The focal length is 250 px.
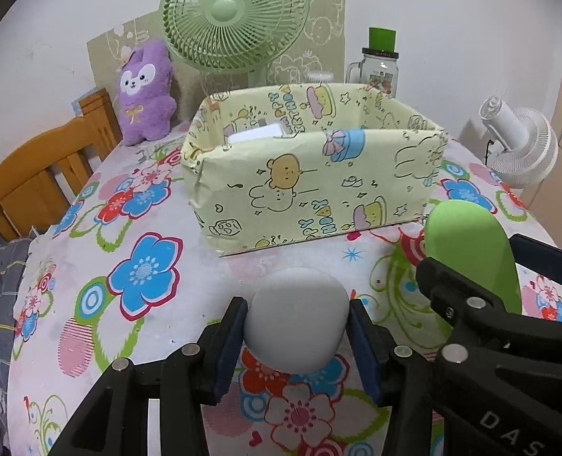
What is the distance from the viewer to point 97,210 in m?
0.28

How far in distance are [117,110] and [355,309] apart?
644 mm

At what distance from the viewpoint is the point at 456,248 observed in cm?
10.9

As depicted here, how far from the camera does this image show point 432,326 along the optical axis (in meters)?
0.14

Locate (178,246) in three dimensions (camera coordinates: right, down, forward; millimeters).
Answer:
(-97, 17, 218)

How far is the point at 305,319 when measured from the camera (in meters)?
0.10

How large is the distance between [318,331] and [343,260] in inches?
3.99

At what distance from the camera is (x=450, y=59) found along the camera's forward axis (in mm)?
441

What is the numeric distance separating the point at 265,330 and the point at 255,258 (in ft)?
0.33

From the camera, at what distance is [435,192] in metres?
0.25

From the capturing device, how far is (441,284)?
0.280ft

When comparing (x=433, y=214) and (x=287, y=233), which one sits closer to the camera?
(x=433, y=214)

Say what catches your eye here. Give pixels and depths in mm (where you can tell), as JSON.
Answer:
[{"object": "wooden chair", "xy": [40, 173]}, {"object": "pale yellow cartoon-print box", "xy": [316, 197], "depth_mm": 168}, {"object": "purple plush toy", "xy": [146, 93], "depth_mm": 371}, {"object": "rounded white case", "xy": [298, 318], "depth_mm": 104}, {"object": "green desk fan", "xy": [234, 13]}]

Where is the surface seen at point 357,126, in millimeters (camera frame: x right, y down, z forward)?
(95, -130, 283)

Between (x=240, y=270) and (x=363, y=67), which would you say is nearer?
(x=240, y=270)

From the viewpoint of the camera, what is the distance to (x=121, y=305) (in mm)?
174

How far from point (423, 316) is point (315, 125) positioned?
9.33 inches
